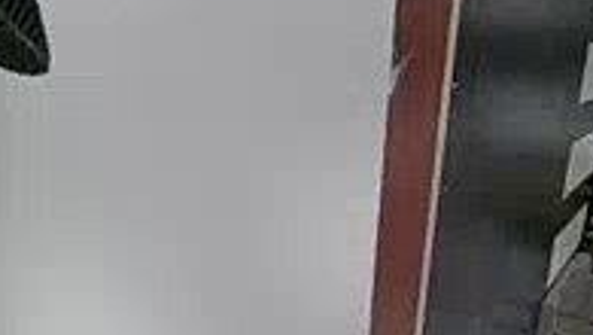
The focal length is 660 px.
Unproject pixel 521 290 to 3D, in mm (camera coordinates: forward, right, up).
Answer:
(5096, 1781, -975)

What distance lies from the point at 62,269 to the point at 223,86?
0.138 meters

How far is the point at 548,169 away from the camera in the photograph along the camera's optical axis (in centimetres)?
517.8

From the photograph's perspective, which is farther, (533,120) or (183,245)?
(533,120)

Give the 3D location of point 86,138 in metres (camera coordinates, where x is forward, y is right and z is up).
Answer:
(0.304, -0.095, 0.012)

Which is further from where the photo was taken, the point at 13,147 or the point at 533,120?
the point at 533,120

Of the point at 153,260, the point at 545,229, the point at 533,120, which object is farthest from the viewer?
the point at 545,229

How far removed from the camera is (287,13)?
42.1cm

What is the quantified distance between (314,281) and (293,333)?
4.3 cm

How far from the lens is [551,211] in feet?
18.391

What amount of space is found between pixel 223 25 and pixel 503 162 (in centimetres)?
398.2

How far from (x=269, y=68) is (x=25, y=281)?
198 millimetres

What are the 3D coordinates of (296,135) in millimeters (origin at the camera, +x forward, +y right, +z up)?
(452, 0, 21)

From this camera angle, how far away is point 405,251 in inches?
119.64

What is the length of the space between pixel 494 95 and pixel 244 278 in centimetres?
354.8

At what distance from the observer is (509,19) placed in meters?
3.729

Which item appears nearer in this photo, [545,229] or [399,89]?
[399,89]

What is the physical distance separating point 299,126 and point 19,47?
0.287m

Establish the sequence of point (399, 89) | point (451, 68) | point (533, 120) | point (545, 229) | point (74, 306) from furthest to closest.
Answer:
1. point (545, 229)
2. point (533, 120)
3. point (451, 68)
4. point (399, 89)
5. point (74, 306)

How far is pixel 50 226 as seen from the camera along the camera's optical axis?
293 millimetres

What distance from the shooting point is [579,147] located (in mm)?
6124

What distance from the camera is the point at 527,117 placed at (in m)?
4.388

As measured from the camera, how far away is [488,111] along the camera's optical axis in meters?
3.696
